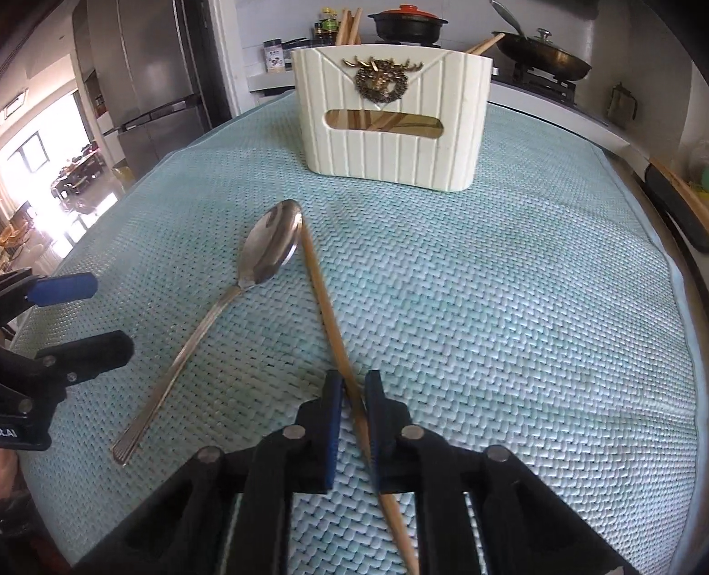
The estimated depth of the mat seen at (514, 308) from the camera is 14.7 centimeters.
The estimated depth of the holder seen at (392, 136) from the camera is 19.9 centimeters.
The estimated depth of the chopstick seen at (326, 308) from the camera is 14.9 centimeters.
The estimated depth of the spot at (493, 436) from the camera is 10.4 centimeters.
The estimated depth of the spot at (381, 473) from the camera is 6.4 centimeters.
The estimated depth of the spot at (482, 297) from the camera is 15.3 centimeters.
